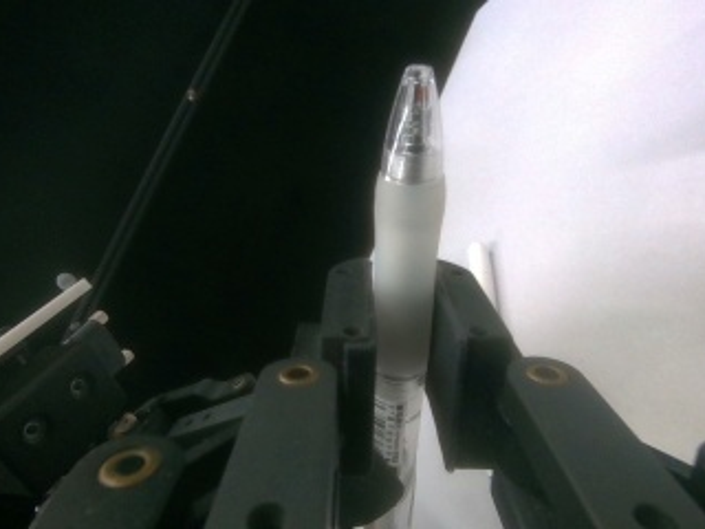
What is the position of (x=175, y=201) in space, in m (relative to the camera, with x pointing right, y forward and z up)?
(-0.429, 1.159, 0.152)

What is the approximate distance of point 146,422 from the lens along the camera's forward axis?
17.3 centimetres

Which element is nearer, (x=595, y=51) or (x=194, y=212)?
(x=595, y=51)

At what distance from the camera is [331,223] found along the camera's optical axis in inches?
48.77

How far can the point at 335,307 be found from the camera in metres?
0.085

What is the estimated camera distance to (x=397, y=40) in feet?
3.976

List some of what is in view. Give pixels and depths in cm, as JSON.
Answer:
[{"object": "pen", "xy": [408, 221], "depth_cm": 8.1}]

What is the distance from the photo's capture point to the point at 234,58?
1.185 meters

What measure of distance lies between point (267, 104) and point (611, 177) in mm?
1098

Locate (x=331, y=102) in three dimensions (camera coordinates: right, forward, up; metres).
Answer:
(-0.053, 1.217, 0.412)

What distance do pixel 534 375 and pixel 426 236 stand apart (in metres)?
0.028

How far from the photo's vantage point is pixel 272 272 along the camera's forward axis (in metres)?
1.208

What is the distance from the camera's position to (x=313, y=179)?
122.5cm

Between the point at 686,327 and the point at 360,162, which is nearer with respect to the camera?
the point at 686,327

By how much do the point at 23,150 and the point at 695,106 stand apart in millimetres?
1268

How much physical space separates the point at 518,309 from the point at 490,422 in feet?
0.565

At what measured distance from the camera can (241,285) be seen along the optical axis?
3.921 ft

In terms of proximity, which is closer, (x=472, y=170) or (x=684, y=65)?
(x=684, y=65)
